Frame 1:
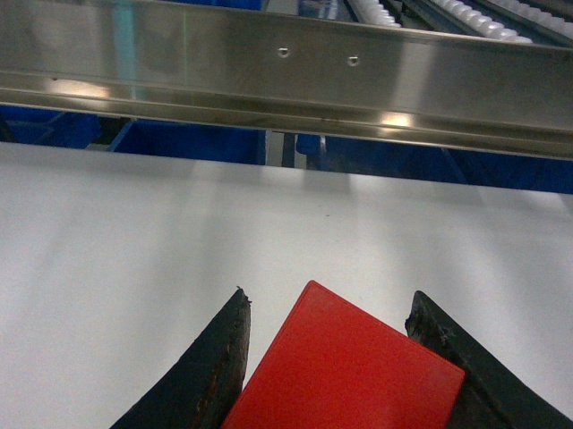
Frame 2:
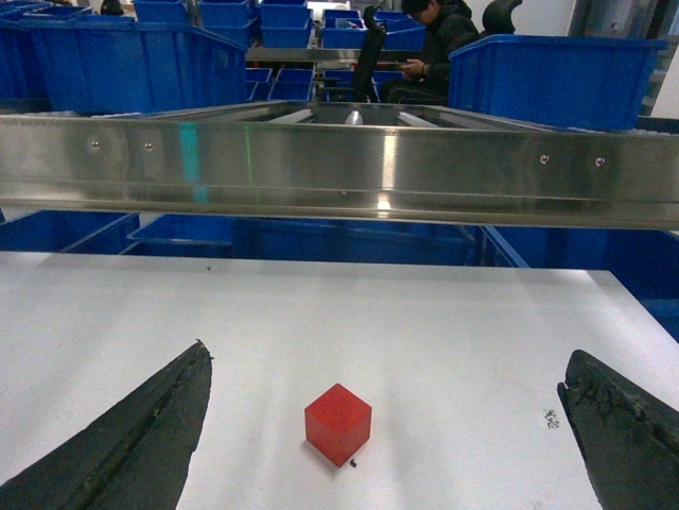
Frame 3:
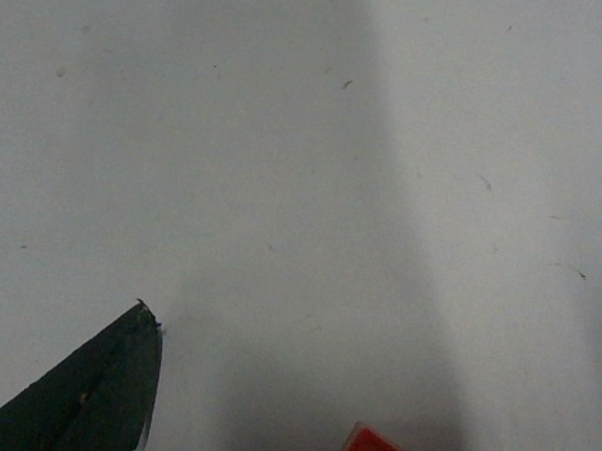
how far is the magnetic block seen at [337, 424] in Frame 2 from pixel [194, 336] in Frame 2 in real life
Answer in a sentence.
I'd say 19.6 cm.
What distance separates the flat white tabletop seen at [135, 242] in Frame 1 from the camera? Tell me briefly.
About 35.2 cm.
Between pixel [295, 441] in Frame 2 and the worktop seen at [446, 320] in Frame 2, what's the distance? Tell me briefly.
approx 20.7 cm
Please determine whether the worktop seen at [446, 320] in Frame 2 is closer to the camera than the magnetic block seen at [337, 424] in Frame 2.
No.
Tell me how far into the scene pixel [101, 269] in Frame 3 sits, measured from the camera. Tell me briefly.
11.1 cm or so.
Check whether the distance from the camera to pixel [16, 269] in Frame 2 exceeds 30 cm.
Yes.
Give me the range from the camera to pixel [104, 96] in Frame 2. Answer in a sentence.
The camera is 90.2 cm from pixel [104, 96] in Frame 2.
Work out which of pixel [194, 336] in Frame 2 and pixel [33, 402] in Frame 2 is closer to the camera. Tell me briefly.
Looks like pixel [33, 402] in Frame 2.
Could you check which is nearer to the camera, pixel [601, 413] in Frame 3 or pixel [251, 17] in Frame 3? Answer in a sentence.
The closer one is pixel [601, 413] in Frame 3.
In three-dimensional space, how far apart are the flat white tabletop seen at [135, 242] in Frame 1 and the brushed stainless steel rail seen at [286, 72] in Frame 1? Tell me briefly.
About 21.5 cm.
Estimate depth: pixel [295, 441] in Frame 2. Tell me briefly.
31.7 cm from the camera.
